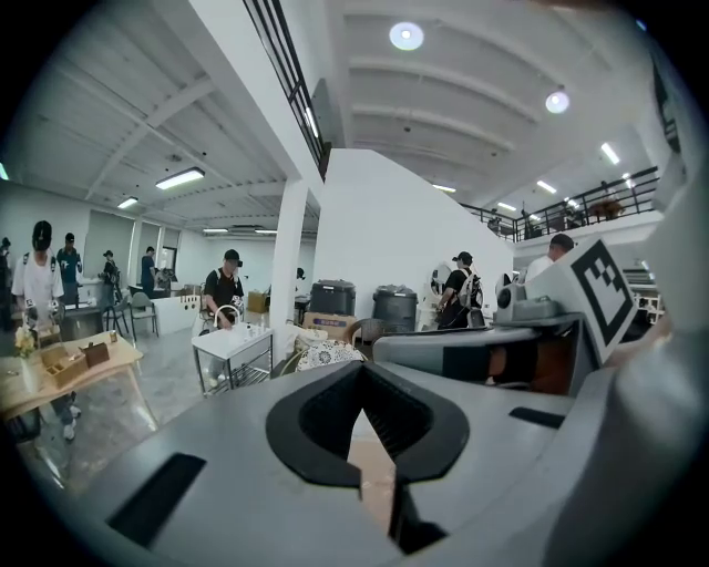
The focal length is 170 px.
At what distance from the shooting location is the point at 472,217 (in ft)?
8.981

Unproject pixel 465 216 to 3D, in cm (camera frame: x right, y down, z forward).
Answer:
(206.3, -124.0, 273.7)

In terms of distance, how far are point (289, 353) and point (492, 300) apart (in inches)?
139.23

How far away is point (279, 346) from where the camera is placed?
1.886 metres

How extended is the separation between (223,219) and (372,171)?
4331 mm

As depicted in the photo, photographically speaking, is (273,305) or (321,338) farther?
(273,305)

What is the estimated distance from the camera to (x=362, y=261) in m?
2.725

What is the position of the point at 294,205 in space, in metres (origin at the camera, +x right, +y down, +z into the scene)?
(-0.777, -0.940, 1.882)

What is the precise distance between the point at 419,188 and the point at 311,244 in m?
3.694

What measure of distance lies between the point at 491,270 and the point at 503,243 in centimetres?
69.8

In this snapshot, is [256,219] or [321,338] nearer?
[321,338]

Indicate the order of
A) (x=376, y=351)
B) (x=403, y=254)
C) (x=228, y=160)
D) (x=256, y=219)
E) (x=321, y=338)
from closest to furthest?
1. (x=376, y=351)
2. (x=321, y=338)
3. (x=228, y=160)
4. (x=403, y=254)
5. (x=256, y=219)

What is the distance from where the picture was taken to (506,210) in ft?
18.691

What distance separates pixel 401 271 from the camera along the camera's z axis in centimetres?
273.0

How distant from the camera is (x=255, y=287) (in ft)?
16.252

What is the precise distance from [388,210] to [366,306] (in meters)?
1.670

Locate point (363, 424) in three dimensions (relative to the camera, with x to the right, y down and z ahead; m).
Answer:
(0.023, 0.493, 0.470)

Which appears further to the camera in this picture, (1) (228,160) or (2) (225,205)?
(2) (225,205)

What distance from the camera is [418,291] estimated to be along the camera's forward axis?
273.1 cm

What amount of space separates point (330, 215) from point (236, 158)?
166.8cm

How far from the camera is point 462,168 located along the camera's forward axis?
17.266 feet

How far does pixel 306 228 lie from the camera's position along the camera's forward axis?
498.1cm

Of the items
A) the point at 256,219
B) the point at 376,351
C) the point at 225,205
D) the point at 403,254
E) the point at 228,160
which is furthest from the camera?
the point at 256,219
